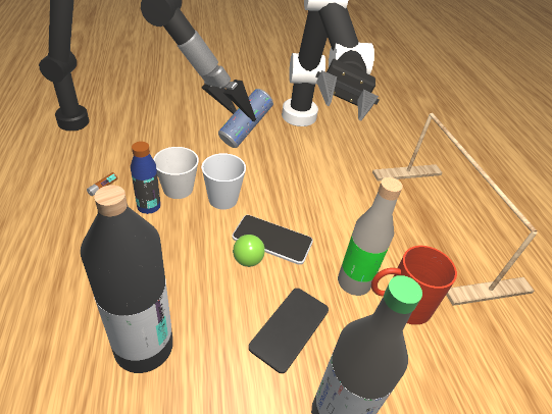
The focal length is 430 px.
Let me know the depth of the bottle at (145, 178). (in inches)
Answer:
30.4in.
Let me know the depth of pixel (112, 295). (in inches)
Answer:
18.8in.
Let me know the depth of pixel (166, 27). (in inches)
Answer:
29.5in.
Let me know the depth of the cup at (177, 164). (in inches)
Answer:
35.1in.
Let me know the depth of pixel (542, 223). (in inches)
Answer:
36.6in.
